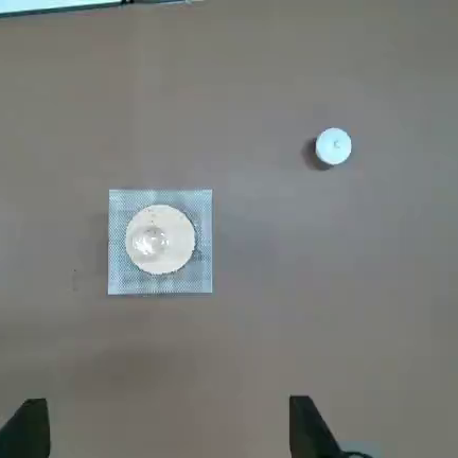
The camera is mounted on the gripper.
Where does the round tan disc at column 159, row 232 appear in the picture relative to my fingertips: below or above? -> above
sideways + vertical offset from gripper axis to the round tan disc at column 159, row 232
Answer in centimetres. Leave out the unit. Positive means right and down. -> (-3.5, -4.3)
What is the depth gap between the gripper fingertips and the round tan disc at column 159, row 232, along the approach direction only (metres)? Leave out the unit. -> 0.341
